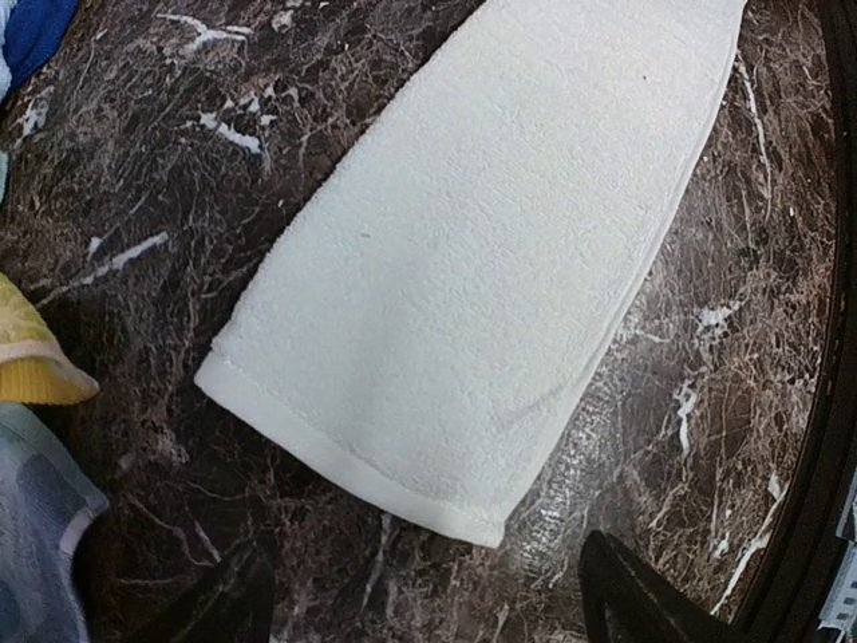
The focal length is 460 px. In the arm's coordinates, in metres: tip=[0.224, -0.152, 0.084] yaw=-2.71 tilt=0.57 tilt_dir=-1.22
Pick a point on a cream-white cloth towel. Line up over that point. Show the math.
Cream-white cloth towel: at (415, 340)
Spot straight below the gripper: (418, 504)
Gap right in the picture ~ 0.000 m
Gap up in the picture ~ 0.058 m
Picture right, in the arm's axes = (cos(yaw), sin(yaw)) = (cos(-2.71), sin(-2.71)) = (-0.908, -0.418)
Picture up, in the arm's axes = (-sin(yaw), cos(yaw)) = (0.418, -0.908)
Move = gap right * picture right + gap up * picture up = 0.000 * (-0.908, -0.418) + 0.058 * (0.418, -0.908) = (0.024, -0.053) m
Goal = tip + move = (0.224, -0.152) + (0.024, -0.053) = (0.248, -0.205) m
Distance to move = sqrt(0.024**2 + (-0.053)**2) = 0.058 m
Lined up already (within 0.02 m)? 0.058 >= 0.02, so no
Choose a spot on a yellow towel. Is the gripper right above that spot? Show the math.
Yellow towel: at (36, 374)
Spot straight below the gripper: (418, 504)
Gap right in the picture ~ -0.157 m
Gap up in the picture ~ 0.044 m
Picture right, in the arm's axes = (cos(yaw), sin(yaw)) = (cos(-2.71), sin(-2.71)) = (-0.908, -0.418)
Picture up, in the arm's axes = (-sin(yaw), cos(yaw)) = (0.418, -0.908)
Move = gap right * picture right + gap up * picture up = -0.157 * (-0.908, -0.418) + 0.044 * (0.418, -0.908) = (0.161, 0.026) m
Goal = tip + move = (0.224, -0.152) + (0.161, 0.026) = (0.385, -0.126) m
Distance to move = sqrt(0.161**2 + 0.026**2) = 0.163 m
Lined up (within 0.02 m)? 0.163 >= 0.02, so no
